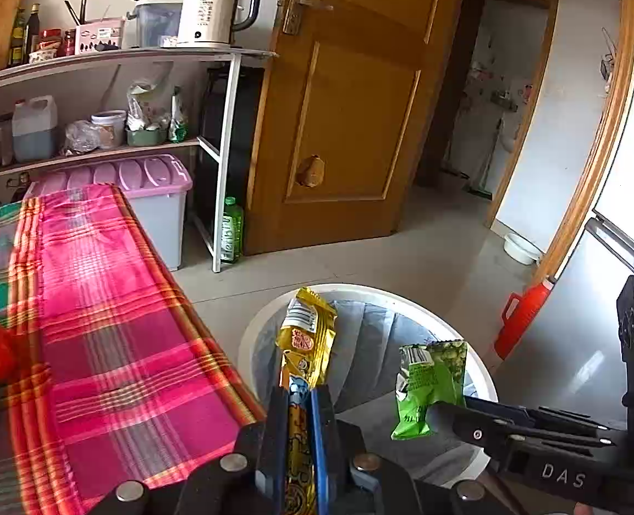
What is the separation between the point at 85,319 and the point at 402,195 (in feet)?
4.975

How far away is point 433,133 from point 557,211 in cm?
116.0

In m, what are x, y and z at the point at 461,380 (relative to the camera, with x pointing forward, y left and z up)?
(0.203, -0.099, -0.080)

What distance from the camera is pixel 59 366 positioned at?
155mm

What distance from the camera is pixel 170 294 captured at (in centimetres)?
23.7

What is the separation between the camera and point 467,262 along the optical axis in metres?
1.692

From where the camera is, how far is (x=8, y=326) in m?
0.167

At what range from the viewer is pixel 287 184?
1.177 metres

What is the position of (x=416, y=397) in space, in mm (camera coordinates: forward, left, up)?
(185, -61, -82)

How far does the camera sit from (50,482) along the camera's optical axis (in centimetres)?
9.7

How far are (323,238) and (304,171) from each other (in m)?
0.333

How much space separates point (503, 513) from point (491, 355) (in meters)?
1.210

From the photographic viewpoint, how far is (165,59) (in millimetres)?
785

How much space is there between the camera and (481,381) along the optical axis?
28.9 centimetres

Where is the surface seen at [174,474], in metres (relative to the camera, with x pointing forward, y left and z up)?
(0.125, 0.067, -0.101)

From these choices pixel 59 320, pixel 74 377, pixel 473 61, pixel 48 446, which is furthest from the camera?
pixel 473 61

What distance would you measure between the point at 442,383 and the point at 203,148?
1194 millimetres

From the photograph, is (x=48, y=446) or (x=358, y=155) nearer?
(x=48, y=446)

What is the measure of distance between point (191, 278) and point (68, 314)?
0.902 metres

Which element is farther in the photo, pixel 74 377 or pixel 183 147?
pixel 183 147

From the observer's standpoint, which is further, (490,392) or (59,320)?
(490,392)

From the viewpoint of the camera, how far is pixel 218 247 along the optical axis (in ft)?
3.533

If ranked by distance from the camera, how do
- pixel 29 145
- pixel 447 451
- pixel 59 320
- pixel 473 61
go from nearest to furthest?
pixel 59 320, pixel 447 451, pixel 29 145, pixel 473 61
